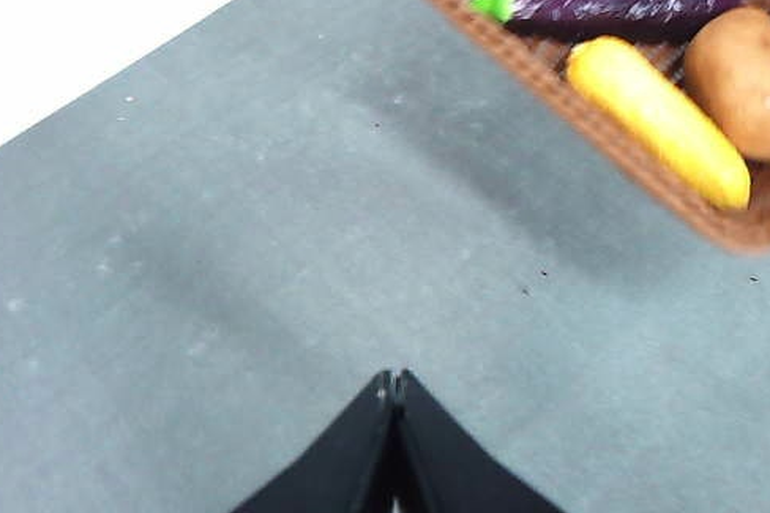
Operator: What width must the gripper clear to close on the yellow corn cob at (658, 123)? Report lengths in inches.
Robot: 1.5 in
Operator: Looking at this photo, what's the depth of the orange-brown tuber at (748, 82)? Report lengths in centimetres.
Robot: 42.5 cm
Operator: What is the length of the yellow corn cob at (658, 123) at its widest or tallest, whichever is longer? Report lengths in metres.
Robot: 0.133 m
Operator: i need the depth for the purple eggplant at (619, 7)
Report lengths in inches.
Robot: 18.3 in
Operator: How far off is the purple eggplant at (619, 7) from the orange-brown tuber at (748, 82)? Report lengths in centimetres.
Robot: 9.5 cm
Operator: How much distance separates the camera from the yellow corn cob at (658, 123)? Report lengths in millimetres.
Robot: 424 mm
